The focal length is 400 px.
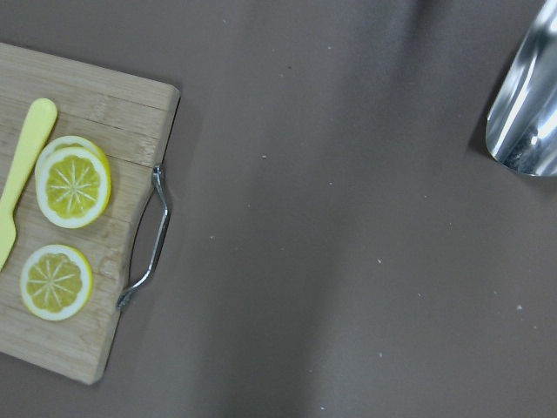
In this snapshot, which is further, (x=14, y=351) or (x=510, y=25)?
(x=14, y=351)

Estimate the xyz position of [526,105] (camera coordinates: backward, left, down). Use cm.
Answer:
(-26.9, -16.6, -6.8)

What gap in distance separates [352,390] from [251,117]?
22.1 centimetres

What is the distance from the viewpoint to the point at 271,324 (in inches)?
12.18

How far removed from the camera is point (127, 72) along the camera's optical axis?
32.6cm

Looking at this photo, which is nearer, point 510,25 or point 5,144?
point 510,25

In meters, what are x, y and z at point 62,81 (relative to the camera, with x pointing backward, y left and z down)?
(-0.315, 0.170, -0.099)

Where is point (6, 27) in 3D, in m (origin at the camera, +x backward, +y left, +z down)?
(-0.340, 0.233, -0.154)

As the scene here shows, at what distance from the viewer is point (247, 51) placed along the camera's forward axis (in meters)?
0.314

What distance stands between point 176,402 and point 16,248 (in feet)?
0.576

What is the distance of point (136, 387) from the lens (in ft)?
1.057

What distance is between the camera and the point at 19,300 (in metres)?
0.316

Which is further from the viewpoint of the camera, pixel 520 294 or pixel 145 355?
pixel 145 355

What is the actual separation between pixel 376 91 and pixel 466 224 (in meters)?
0.118

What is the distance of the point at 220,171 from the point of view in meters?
0.316

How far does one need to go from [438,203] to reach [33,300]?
0.316 metres

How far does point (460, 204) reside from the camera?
29.3 centimetres

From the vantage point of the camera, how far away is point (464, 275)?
29.2 cm

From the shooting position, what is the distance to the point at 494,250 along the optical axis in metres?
0.290

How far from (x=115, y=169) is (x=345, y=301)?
0.202 m

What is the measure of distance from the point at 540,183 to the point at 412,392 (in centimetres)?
17.7
